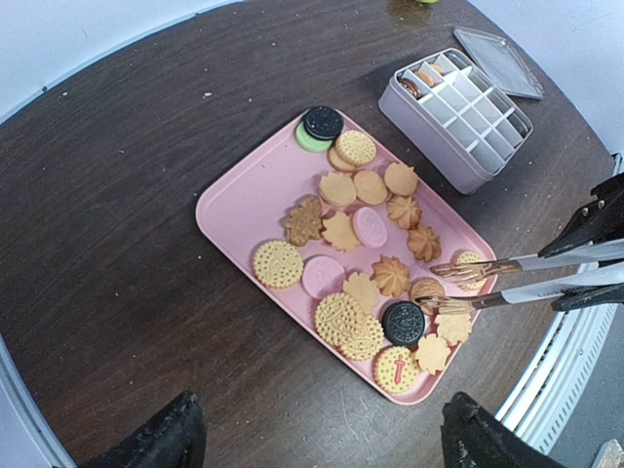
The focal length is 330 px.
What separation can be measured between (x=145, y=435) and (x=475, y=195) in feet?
1.44

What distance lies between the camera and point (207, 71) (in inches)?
14.92

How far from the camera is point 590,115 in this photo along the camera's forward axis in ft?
1.90

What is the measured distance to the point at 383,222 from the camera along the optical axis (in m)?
0.35

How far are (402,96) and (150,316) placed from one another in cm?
37.4

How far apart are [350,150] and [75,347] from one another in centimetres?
35.7

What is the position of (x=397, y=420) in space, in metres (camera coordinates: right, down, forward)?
(0.078, 0.179, 0.296)

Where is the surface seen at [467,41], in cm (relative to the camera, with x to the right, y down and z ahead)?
(30.3, -41.7, 54.2)

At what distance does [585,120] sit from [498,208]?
0.51 meters

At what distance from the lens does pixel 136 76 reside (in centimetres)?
35.6

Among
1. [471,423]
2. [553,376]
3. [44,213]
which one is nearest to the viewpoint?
[471,423]

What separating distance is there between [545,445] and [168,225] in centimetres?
54.2

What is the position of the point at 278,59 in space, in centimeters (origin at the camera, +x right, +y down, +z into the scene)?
(-5.9, -25.8, 41.0)

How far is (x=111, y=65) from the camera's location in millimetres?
354

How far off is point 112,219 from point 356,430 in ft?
1.07

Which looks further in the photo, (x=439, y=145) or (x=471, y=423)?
(x=439, y=145)

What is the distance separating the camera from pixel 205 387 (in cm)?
27.0

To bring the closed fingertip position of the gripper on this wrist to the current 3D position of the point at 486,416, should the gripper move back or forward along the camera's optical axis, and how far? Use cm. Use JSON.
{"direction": "back", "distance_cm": 2.0}

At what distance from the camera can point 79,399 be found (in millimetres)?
234

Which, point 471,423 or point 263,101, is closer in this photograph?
point 471,423

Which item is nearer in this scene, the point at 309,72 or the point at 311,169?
the point at 311,169

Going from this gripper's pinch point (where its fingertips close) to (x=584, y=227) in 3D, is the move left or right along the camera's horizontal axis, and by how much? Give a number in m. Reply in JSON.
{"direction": "right", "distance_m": 0.169}

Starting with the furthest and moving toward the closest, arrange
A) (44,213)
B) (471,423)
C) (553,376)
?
(553,376)
(44,213)
(471,423)

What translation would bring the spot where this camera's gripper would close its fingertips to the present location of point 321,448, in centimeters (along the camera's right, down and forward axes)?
(0.0, 14.2, 18.0)

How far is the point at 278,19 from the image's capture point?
0.44m

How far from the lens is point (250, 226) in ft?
1.06

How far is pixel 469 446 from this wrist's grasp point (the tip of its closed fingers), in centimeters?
4.5
